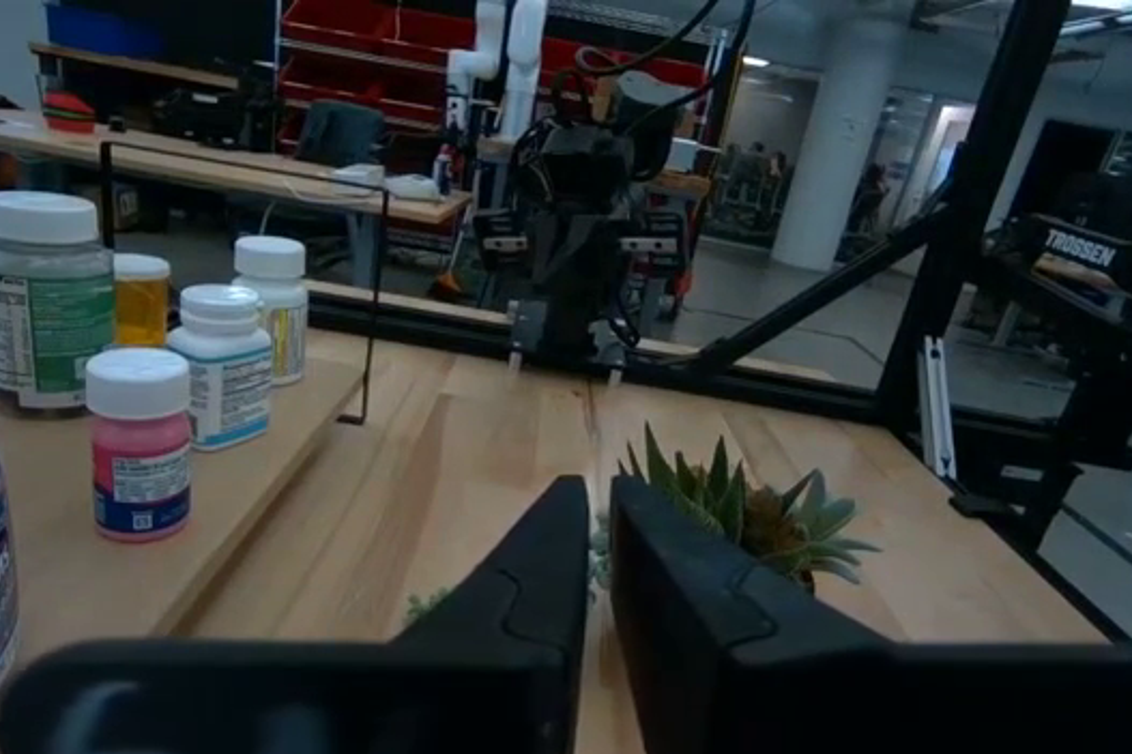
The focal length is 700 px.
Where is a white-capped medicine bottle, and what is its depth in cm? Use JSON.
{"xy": [220, 336], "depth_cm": 36.9}
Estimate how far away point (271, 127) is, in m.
3.139
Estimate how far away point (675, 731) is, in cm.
7.6
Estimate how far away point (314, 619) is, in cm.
33.7
